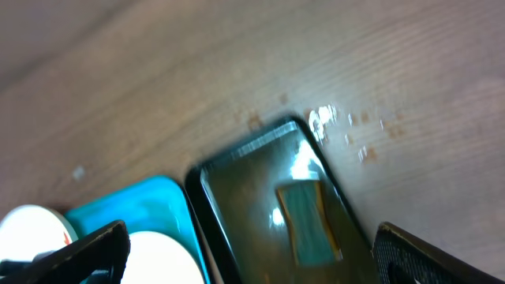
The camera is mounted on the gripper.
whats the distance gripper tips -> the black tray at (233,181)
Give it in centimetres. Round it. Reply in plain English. Distance is 28cm.
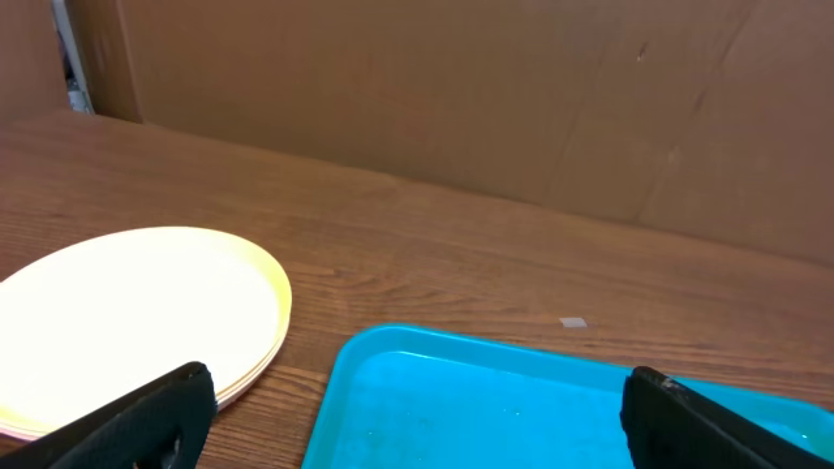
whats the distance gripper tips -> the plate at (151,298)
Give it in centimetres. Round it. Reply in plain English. Distance is 30cm.
